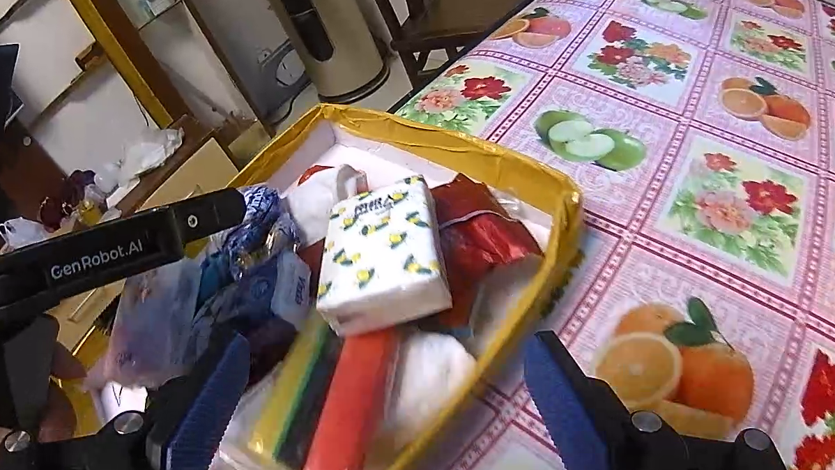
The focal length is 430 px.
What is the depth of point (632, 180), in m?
0.247
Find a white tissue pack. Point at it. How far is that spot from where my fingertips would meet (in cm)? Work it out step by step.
Where the fingertips would meet: at (386, 338), depth ≈ 12.9 cm
White tissue pack: at (383, 256), depth ≈ 18.1 cm
Ahead = object depth - fingertip depth = 18.1 - 12.9 = 5.2 cm
Right of the fingertips ≈ -0.1 cm
Down from the fingertips ≈ -2.1 cm
Distance = sqrt(ahead^2 + right^2 + down^2) = sqrt(5.2^2 + (-0.1)^2 + (-2.1)^2) = 5.6 cm
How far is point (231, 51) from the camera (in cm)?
187.6
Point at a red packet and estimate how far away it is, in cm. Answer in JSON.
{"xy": [484, 235], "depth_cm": 20.7}
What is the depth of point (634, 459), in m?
0.064
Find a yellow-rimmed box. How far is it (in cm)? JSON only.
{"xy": [564, 200], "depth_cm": 20.6}
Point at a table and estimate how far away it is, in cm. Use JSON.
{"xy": [686, 130], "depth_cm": 25.5}
